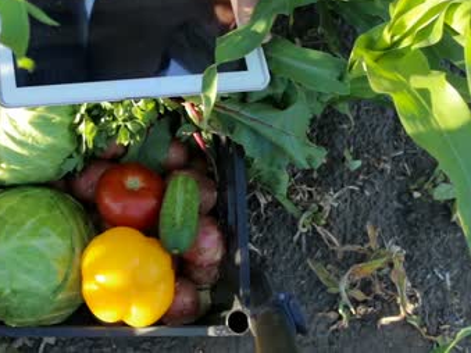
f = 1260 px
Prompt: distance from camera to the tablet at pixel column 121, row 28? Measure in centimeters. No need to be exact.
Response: About 120 centimeters from the camera.

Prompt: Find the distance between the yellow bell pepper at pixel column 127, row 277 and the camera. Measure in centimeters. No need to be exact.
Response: The camera is 118 centimeters from the yellow bell pepper at pixel column 127, row 277.

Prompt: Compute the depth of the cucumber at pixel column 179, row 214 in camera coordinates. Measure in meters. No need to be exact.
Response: I'd estimate 1.22 meters.

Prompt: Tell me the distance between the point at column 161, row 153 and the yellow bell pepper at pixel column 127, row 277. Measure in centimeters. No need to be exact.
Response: The distance is about 16 centimeters.

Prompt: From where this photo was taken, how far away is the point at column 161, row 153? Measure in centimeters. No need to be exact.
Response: Close to 129 centimeters.

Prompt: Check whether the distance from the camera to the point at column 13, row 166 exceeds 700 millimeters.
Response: Yes.

